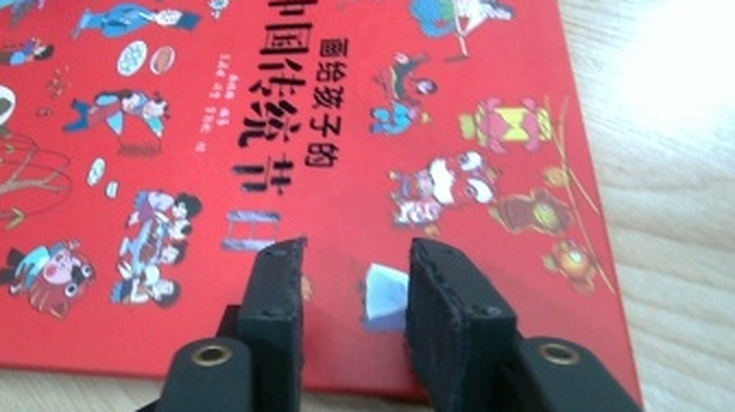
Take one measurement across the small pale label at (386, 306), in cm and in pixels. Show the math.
Physical span: about 1.5 cm
Edge pixels: (386, 267), (386, 328)
Span in the image = 328 - 267 = 61 px
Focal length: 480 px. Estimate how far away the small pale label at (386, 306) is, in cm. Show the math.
Distance from the camera = focal length * physical span / span in the image = 480 * 1.5 / 61 = 11.8 cm
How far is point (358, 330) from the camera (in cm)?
11.3
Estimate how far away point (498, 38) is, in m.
0.152
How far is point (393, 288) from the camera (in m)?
0.116
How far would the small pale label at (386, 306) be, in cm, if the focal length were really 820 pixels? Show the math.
Distance from the camera = focal length * physical span / span in the image = 820 * 1.5 / 61 = 20.2 cm
